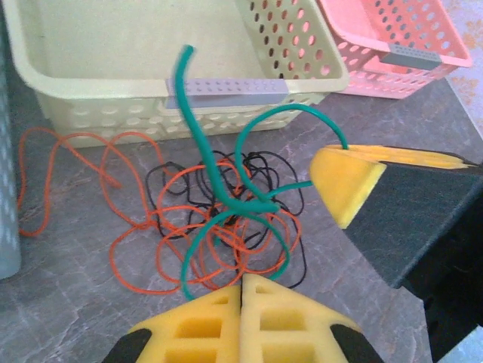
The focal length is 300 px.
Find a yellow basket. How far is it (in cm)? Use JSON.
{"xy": [96, 60], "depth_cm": 23.3}
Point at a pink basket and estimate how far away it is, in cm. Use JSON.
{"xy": [398, 45], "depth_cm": 27.0}
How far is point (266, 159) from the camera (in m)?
0.27
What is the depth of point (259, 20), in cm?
29.9
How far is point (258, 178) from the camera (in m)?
0.26
